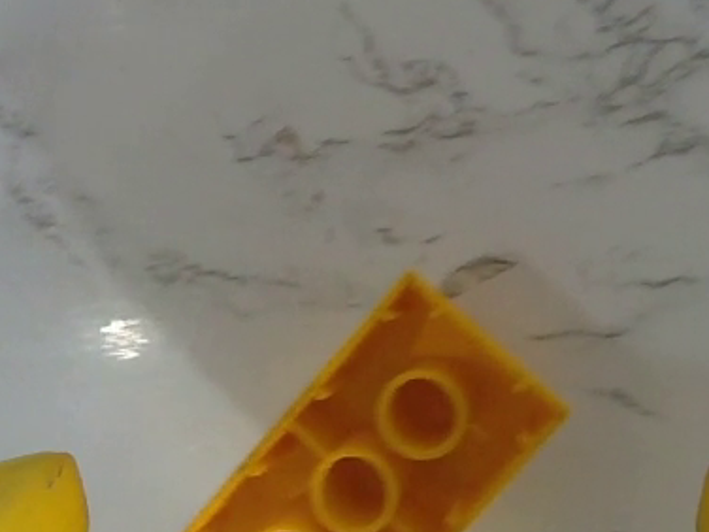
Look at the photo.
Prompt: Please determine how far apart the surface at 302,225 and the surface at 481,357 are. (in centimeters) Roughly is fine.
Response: 5 cm.

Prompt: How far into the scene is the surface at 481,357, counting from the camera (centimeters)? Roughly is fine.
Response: 11 cm.

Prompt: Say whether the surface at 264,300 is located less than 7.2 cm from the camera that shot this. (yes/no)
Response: No.

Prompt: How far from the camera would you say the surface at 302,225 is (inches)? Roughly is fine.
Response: 6 in.

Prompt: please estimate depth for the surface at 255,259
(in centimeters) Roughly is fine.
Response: 14 cm.

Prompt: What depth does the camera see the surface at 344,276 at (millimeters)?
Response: 138 mm.

